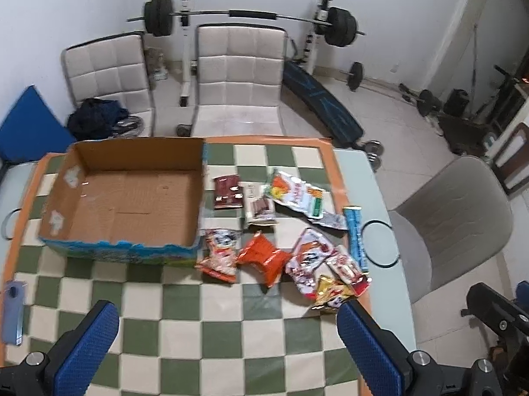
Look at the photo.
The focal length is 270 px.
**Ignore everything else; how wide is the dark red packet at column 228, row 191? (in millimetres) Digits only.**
58

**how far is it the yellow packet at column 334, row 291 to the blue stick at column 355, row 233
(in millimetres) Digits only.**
148

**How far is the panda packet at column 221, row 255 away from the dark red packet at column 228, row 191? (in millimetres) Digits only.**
143

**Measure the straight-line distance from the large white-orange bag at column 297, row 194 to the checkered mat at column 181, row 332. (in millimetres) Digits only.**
366

